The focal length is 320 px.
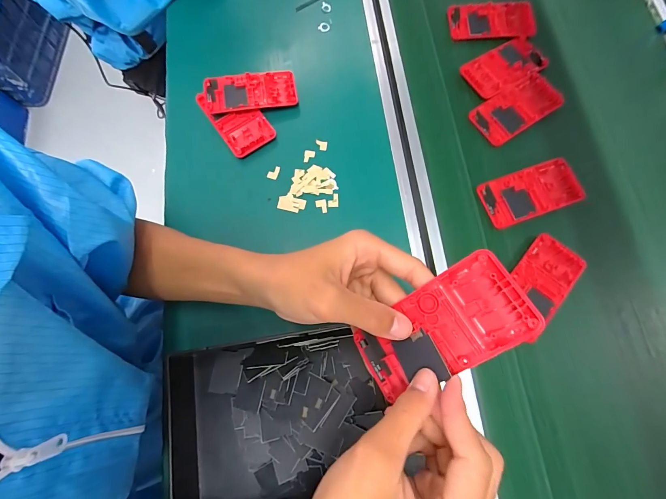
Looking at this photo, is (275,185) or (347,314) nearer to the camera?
(347,314)

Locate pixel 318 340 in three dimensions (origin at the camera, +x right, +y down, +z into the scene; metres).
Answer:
(-0.014, 0.092, 0.327)

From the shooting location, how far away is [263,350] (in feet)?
1.15

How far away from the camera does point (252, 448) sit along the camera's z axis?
0.33 m

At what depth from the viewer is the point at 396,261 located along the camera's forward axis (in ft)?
0.80

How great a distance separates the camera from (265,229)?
420 mm

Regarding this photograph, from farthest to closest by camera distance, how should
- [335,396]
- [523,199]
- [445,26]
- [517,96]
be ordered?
[445,26], [517,96], [523,199], [335,396]

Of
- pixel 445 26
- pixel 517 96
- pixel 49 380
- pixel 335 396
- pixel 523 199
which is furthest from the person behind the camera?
pixel 445 26

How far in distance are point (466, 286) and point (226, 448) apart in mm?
290

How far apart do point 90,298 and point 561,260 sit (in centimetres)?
49.6

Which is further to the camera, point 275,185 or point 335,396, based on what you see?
point 275,185

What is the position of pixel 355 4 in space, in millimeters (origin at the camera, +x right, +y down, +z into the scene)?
(35, -371, 490)

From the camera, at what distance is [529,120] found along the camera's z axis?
43.6 centimetres

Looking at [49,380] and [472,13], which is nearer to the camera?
[49,380]

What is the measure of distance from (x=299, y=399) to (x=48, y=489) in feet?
0.61

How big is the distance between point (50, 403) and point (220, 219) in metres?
0.26

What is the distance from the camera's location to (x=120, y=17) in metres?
0.50

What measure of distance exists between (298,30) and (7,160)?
0.45 metres

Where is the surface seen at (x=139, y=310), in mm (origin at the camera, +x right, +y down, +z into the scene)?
(-255, 81, 429)

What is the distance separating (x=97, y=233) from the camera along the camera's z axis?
0.815ft

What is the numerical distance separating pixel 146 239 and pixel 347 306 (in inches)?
8.88

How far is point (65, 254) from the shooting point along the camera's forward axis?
24.3 cm

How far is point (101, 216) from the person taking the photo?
249 mm
